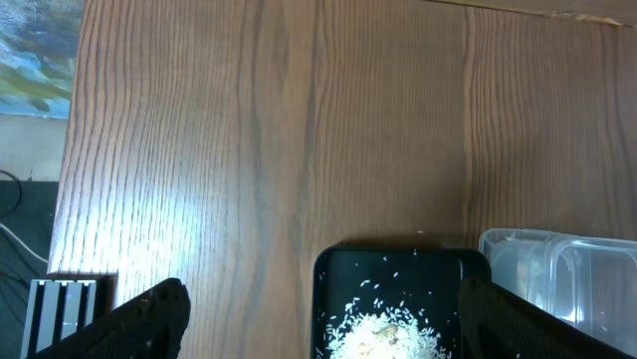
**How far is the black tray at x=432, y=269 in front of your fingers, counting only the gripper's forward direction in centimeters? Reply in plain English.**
Roughly 21.8 cm.

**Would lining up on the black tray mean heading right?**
Yes

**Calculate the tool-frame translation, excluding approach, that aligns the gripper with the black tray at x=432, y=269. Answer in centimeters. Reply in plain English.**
It's 12.9 cm to the right and 18.3 cm down in the gripper's frame.

